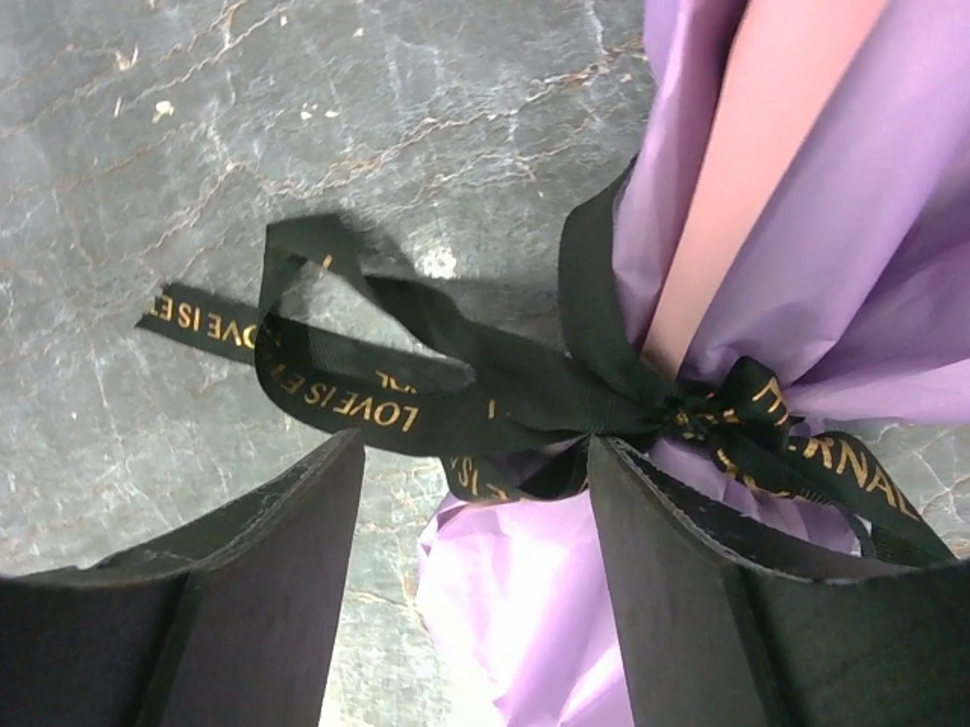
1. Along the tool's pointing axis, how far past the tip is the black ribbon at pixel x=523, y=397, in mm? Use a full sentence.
Along the tool axis, the black ribbon at pixel x=523, y=397 sits beyond the tool tip by 16 millimetres.
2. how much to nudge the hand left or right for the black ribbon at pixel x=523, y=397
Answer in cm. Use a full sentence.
The off-center distance of the black ribbon at pixel x=523, y=397 from the gripper centerline is 1.3 centimetres to the right.
